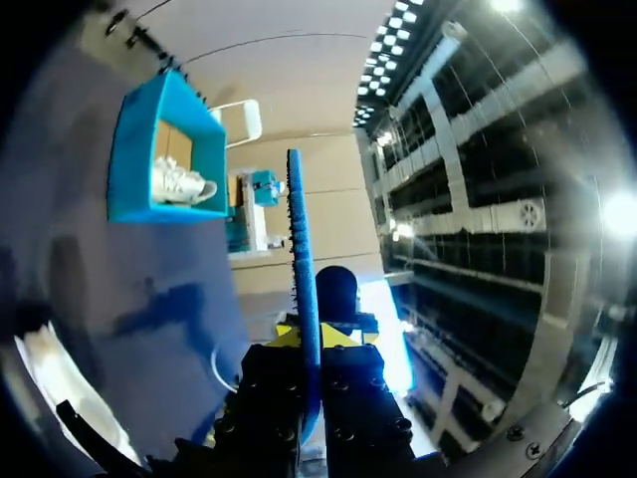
Depth comparison of the surface at 189,240 and the surface at 375,93: the farther is the surface at 375,93.
From where the picture was taken, the surface at 299,126 is about 2.4 m away.
The surface at 269,165 and the surface at 393,71 differ in depth, and the closer of them is the surface at 269,165.
The Euclidean distance from the surface at 269,165 to the surface at 393,71 measures 4.7 m.
Relative to the camera, the surface at 474,135 sits at a depth of 2.9 m.
In camera coordinates, the surface at 402,274 has a depth of 6.2 m.
